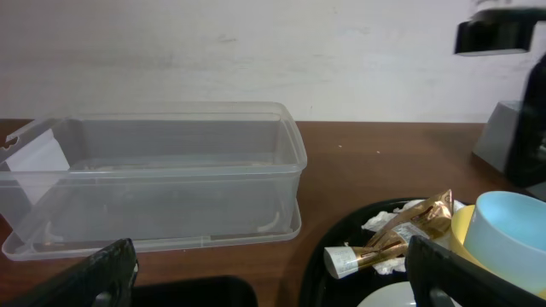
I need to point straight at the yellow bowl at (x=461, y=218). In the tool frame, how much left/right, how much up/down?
In the gripper's own frame, pointing the fingers straight at the yellow bowl at (x=461, y=218) calls for a shift of 20.5 centimeters to the right and 12.1 centimeters down.

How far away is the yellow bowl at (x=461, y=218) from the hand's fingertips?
The separation between the fingertips and the yellow bowl at (x=461, y=218) measures 29.0 centimeters.

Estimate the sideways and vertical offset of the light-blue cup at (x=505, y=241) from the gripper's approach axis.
The in-plane displacement from the gripper axis to the light-blue cup at (x=505, y=241) amounts to 18.9 centimeters to the right and 8.9 centimeters down.

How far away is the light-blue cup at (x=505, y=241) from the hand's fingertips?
The separation between the fingertips and the light-blue cup at (x=505, y=241) measures 23.0 centimeters.

